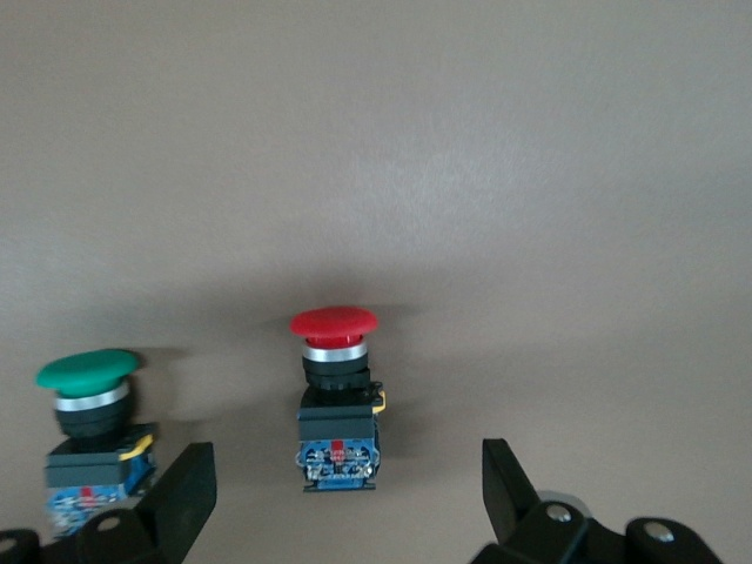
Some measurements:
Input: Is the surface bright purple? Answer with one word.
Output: Gray.
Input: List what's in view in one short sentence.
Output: A red push button, a green push button and two black gripper fingers are in view on a gray surface.
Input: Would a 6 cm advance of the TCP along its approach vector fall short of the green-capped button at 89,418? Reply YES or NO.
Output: NO
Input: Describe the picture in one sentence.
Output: Two push buttons, one with a red mushroom-shaped cap and one with a green cap, sit on a plain gray surface between black gripper fingers.
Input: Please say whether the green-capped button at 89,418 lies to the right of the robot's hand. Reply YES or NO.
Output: NO
